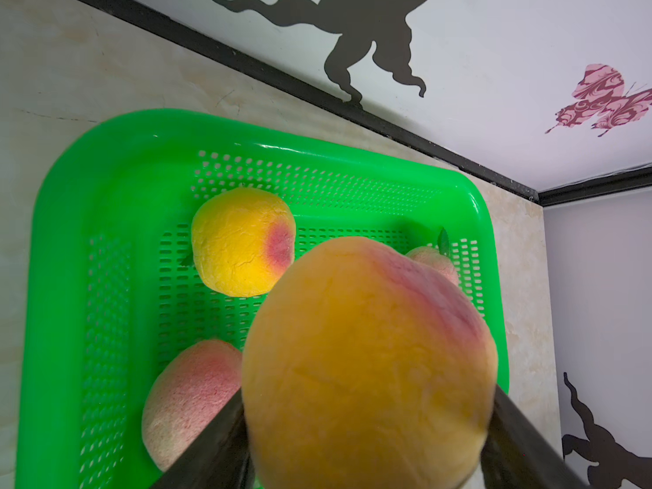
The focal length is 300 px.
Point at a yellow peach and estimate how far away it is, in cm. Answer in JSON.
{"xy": [368, 374], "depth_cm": 6.7}
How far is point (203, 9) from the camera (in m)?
0.267
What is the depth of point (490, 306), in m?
0.339
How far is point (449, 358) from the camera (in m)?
0.071
